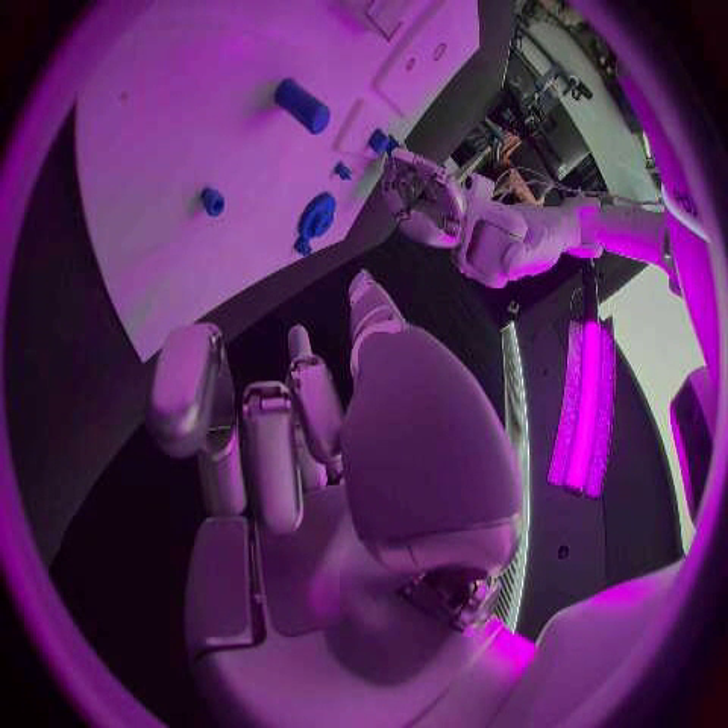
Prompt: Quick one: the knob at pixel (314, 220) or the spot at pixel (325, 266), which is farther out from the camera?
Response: I think the spot at pixel (325, 266).

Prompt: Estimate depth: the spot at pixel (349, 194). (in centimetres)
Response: About 27.7 cm.

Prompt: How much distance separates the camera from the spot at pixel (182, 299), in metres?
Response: I'd estimate 0.146 m.

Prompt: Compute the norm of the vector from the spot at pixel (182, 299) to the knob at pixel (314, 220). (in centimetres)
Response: Approximately 17.3 cm.

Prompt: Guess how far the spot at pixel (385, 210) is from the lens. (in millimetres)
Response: The depth is 466 mm.

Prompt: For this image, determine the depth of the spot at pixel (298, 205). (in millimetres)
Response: Its depth is about 202 mm.

